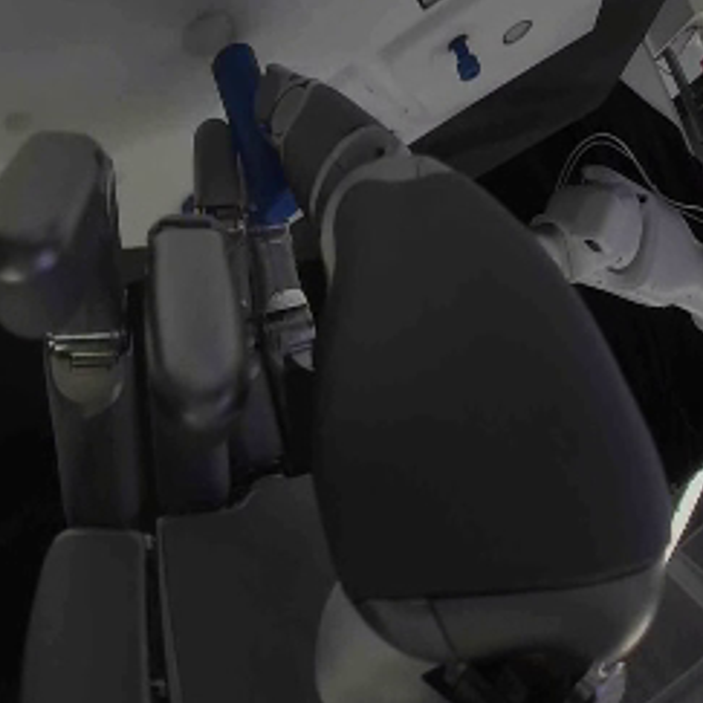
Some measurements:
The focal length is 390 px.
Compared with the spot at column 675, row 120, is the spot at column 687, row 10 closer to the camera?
yes

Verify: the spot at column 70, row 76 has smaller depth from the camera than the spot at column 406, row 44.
yes

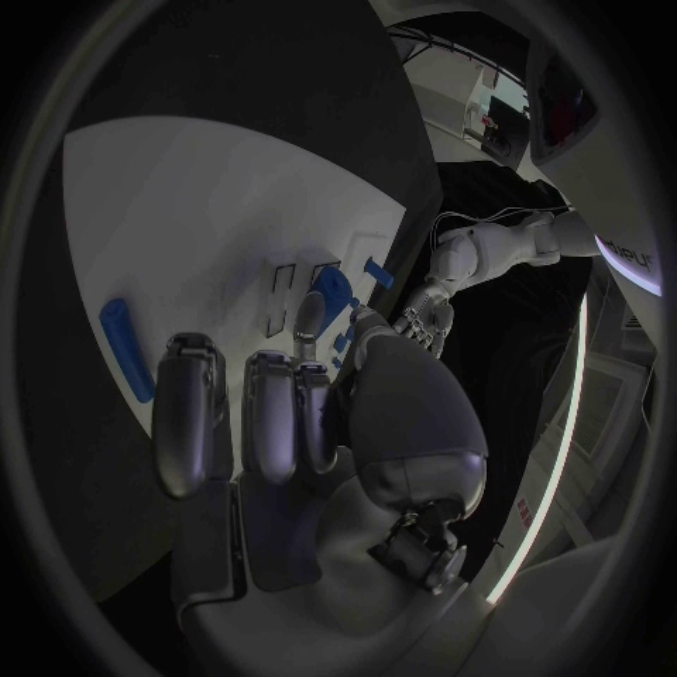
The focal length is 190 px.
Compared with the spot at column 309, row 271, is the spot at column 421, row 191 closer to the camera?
no

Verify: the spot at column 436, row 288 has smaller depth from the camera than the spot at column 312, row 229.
no

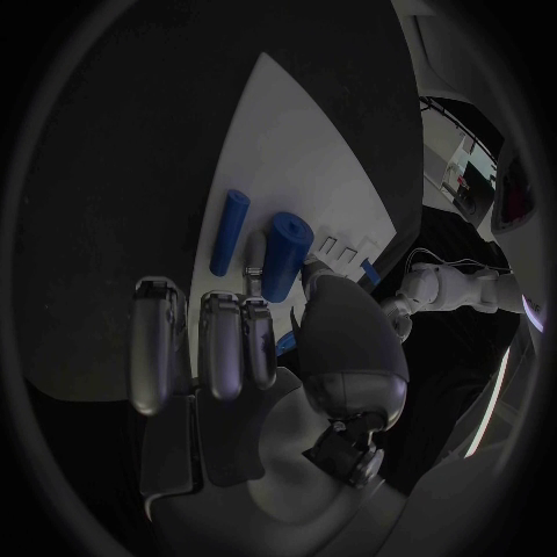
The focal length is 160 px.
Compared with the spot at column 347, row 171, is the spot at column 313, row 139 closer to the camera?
yes

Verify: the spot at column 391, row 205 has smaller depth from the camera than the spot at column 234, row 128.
no

